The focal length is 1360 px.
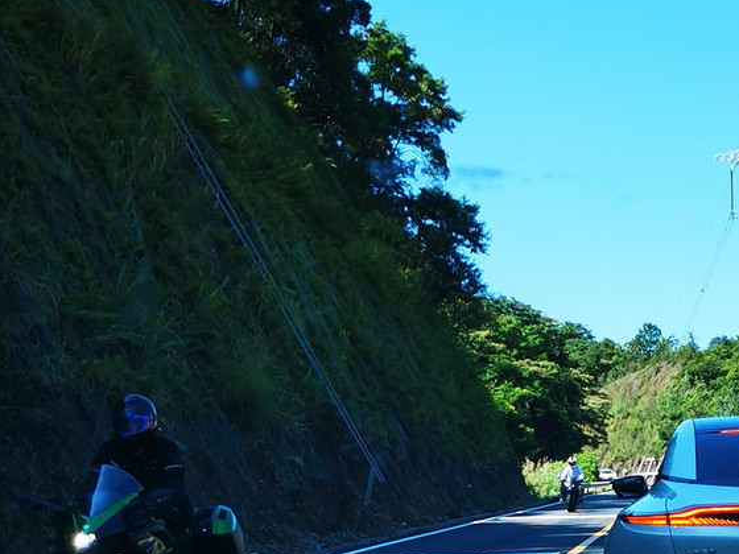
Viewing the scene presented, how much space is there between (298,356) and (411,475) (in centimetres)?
765

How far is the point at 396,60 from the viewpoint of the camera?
57.7 meters

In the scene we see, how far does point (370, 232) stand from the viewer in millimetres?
42988

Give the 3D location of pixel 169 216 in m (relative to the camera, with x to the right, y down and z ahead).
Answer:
(-3.46, -1.05, 24.10)

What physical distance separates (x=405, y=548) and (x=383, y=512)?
751cm

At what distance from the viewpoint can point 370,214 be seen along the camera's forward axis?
4414 centimetres

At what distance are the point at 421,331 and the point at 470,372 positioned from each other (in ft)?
25.3

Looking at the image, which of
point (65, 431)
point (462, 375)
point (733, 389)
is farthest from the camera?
point (733, 389)

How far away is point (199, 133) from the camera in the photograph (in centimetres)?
2934

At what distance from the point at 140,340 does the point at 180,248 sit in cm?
476

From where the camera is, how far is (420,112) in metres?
57.1

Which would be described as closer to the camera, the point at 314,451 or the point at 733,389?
the point at 314,451

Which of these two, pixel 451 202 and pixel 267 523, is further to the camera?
pixel 451 202

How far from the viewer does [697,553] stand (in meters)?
6.80

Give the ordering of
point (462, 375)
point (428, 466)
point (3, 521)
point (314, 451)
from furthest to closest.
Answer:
point (462, 375)
point (428, 466)
point (314, 451)
point (3, 521)

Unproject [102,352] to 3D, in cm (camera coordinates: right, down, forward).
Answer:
(-351, 100, 1842)

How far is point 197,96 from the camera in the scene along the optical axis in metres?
30.0

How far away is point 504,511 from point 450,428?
6215mm

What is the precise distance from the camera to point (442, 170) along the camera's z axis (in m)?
53.5

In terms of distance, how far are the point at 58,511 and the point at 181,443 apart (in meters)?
11.0

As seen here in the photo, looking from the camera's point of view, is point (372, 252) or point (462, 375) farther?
point (462, 375)

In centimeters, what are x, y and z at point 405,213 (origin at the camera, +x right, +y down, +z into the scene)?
(133, -233, 4966)

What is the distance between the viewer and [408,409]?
1479 inches
